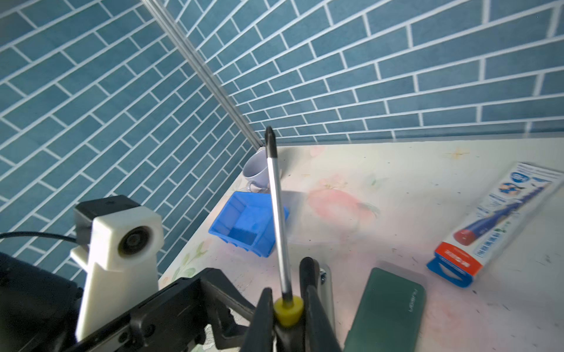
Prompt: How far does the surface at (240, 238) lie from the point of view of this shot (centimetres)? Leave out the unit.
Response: 53.8

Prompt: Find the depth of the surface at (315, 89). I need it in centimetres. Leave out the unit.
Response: 52.6

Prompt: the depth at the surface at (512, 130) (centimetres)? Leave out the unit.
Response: 35.4

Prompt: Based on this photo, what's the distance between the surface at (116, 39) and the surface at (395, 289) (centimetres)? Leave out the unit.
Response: 84.4

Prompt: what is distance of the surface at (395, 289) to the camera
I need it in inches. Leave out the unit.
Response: 10.6

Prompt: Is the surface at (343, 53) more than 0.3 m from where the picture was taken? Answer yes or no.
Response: yes

